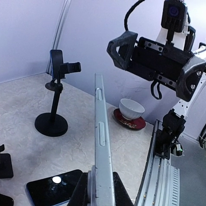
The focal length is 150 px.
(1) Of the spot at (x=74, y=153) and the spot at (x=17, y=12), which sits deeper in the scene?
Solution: the spot at (x=17, y=12)
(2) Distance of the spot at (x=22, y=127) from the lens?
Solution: approx. 16.6 in
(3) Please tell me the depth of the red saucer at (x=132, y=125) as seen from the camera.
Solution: approx. 25.3 in
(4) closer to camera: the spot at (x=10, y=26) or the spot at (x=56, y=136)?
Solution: the spot at (x=56, y=136)
